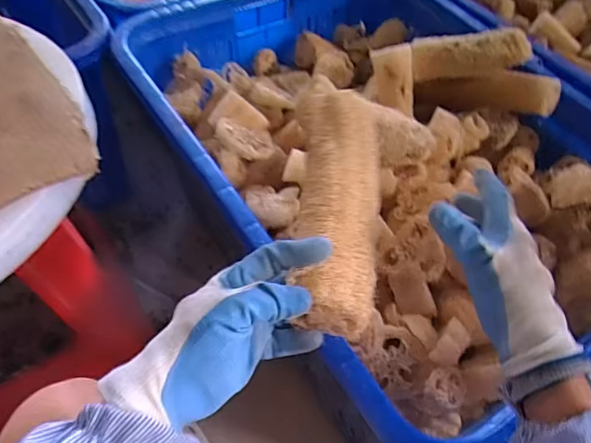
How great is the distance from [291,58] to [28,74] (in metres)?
0.564

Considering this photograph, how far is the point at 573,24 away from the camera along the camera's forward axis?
1139mm

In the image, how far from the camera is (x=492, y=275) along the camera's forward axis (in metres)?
0.371

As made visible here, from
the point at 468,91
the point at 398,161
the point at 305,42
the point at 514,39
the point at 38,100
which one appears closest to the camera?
the point at 38,100

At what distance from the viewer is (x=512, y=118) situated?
0.780 m

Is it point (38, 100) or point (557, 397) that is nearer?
point (557, 397)

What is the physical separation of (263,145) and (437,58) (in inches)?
12.92

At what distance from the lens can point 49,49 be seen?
1.977 ft

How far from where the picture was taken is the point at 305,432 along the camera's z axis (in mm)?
812

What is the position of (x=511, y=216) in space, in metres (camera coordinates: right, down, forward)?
(0.184, -0.004, 0.412)

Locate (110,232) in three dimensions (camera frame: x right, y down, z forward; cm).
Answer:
(-38.1, 2.4, 106.3)

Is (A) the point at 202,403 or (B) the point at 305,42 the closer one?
(A) the point at 202,403

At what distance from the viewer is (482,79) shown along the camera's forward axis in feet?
2.667

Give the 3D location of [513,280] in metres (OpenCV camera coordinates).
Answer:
(0.166, 0.045, 0.366)

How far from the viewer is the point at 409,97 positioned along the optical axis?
0.807 metres

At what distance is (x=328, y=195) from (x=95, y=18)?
0.629 m

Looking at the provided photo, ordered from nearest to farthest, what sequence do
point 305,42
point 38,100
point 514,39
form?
point 38,100
point 514,39
point 305,42

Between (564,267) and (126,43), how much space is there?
74.5 centimetres

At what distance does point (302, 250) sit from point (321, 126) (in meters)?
0.128

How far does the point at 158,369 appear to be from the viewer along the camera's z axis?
0.323m

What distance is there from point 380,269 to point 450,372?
14.6 cm

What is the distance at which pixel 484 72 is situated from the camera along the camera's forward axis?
2.581ft
